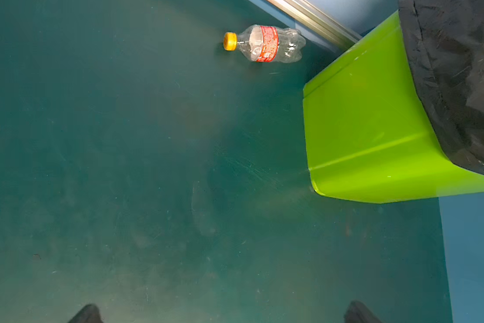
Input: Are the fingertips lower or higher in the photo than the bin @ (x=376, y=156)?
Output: Lower.
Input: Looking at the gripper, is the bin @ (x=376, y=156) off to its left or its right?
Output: Right.
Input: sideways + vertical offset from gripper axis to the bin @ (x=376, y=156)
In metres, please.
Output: 0.234 m to the right, then 0.134 m down.
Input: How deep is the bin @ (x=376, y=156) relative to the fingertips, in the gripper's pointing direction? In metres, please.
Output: 0.313 m.
